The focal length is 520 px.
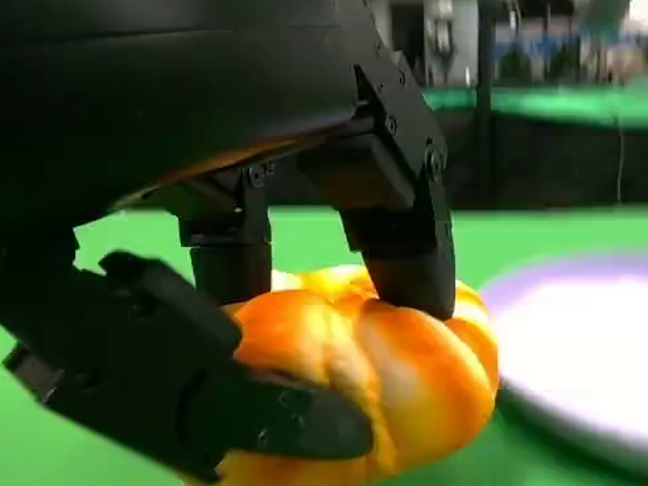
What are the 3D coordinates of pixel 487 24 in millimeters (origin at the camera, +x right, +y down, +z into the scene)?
(283, -379, 890)

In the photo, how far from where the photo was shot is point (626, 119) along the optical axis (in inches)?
33.67

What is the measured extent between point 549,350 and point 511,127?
2.523ft

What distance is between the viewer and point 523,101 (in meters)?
0.932

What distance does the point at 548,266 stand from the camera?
306 millimetres

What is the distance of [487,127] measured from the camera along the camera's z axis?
936 mm

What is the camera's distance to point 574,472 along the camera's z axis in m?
0.168

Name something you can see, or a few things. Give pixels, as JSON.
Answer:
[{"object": "bread roll", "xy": [362, 388]}]

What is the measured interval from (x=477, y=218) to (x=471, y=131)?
46.3 cm

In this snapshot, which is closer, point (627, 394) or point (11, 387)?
point (627, 394)

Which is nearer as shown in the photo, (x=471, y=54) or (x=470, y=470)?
(x=470, y=470)

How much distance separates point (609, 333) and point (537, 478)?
0.121 metres

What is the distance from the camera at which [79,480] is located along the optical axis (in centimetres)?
19.8

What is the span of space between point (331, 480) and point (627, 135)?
3.039 ft

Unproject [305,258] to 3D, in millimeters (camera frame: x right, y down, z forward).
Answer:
(-16, 14, 466)

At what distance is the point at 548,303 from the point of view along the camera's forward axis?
285 millimetres

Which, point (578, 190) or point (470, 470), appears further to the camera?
point (578, 190)

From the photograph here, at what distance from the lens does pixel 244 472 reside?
0.133m
